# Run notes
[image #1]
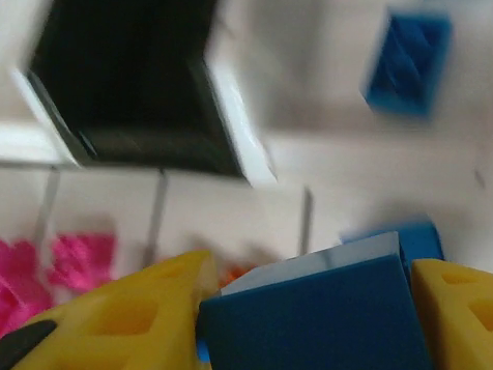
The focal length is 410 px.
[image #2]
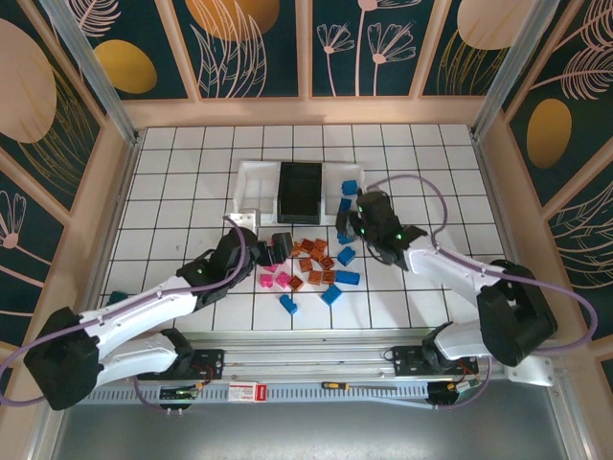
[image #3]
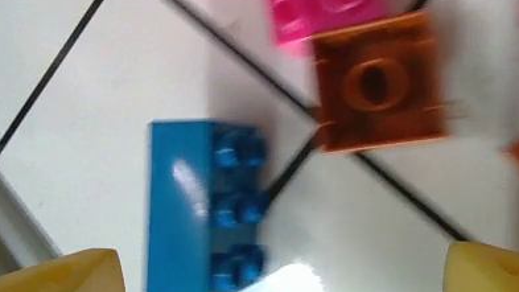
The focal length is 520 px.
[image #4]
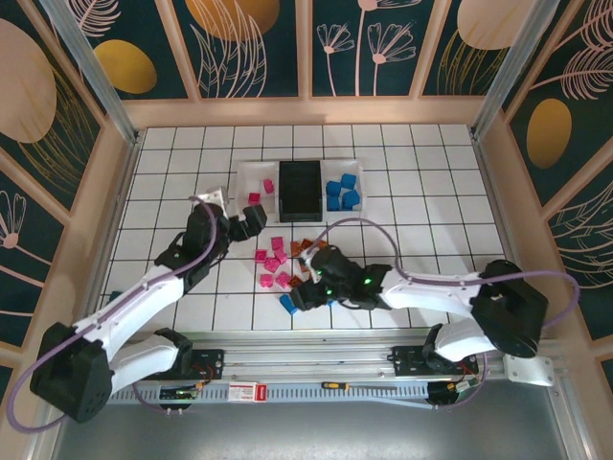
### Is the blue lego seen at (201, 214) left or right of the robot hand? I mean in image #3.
left

